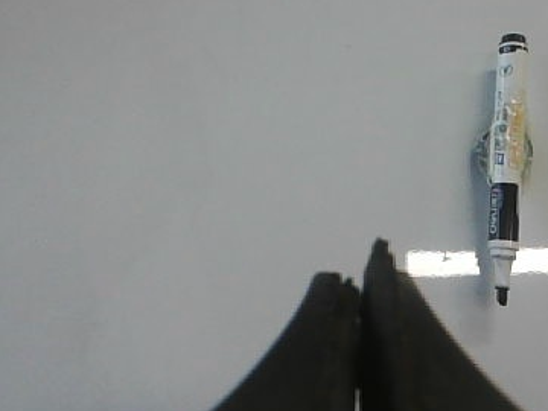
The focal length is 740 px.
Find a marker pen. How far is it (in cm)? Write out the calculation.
Pixel: (510, 149)
Endpoints: (499, 303), (517, 34)
Size in pixels = √((517 − 499)² + (303 − 34)²) = 270 px
True size ≈ 13.5 cm
Depth = focal length × true size ÷ size in pixels = 740 × 13.5 ÷ 270 = 37.0 cm
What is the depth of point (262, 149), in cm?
38.7
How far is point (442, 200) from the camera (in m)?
0.384
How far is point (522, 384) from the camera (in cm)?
36.5
